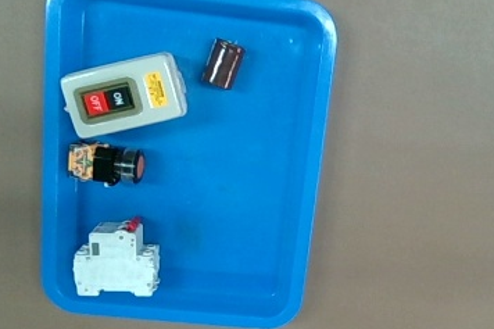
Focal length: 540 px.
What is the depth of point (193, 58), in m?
0.523
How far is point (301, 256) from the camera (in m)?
0.548
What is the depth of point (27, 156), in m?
0.537
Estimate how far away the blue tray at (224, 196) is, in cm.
51.1
